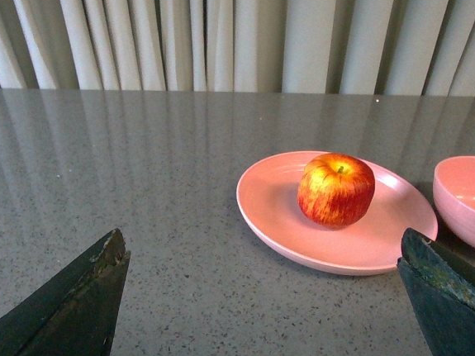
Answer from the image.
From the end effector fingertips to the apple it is 8.3 inches.
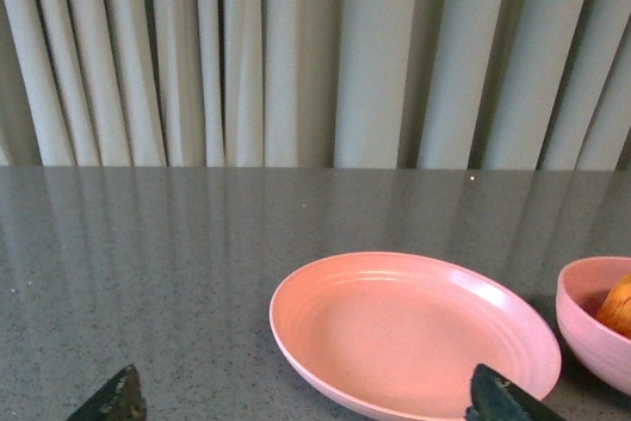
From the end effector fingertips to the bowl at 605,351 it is 10.7 inches.
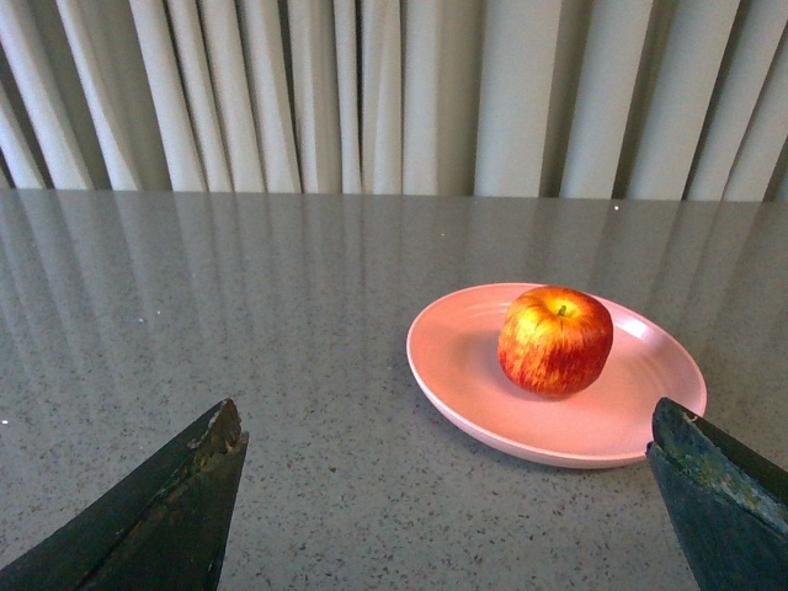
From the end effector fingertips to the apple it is 8.3 inches.
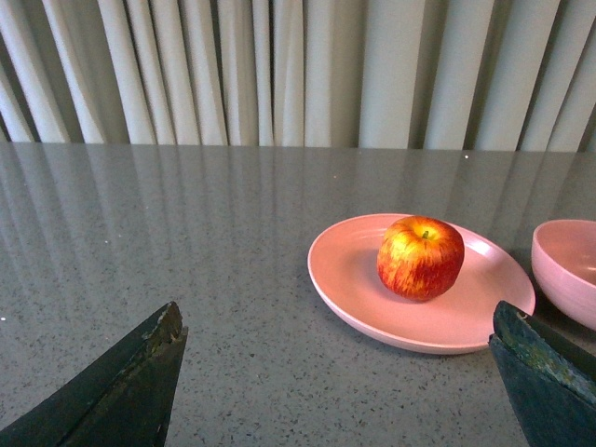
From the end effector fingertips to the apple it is 8.3 inches.
